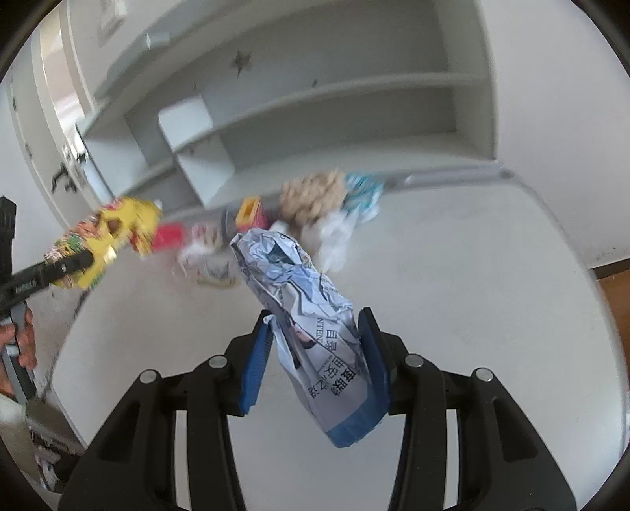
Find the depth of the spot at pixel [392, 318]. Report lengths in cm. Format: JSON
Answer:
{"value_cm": 15.8}
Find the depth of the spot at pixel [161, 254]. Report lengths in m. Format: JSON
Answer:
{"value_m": 0.335}
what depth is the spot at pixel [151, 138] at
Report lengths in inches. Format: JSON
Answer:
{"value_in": 17.8}
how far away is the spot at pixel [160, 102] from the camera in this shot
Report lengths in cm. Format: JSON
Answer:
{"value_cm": 38.5}
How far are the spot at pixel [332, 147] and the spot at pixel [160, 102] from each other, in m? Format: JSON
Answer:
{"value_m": 0.413}
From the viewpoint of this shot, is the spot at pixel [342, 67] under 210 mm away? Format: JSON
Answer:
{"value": false}
